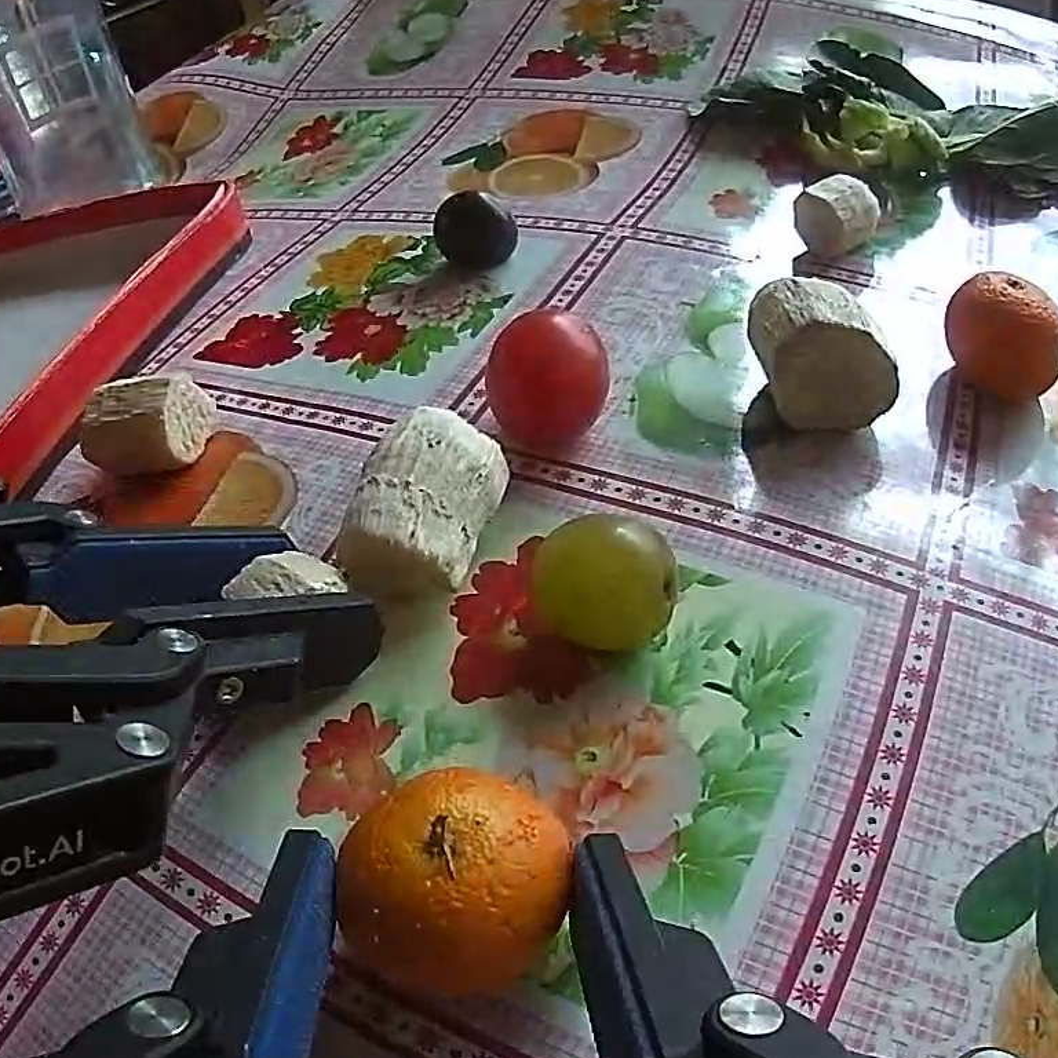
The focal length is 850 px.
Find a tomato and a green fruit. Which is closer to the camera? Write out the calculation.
Tomato: pixel (550, 362), depth ≈ 18.4 cm
Green fruit: pixel (604, 575), depth ≈ 15.0 cm
Comparison: 15.0 < 18.4
Closer to the camera: green fruit
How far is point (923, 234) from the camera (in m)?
0.24
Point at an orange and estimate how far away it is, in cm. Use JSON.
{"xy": [451, 885], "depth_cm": 11.0}
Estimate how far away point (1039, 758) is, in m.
0.13
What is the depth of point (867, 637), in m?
0.15
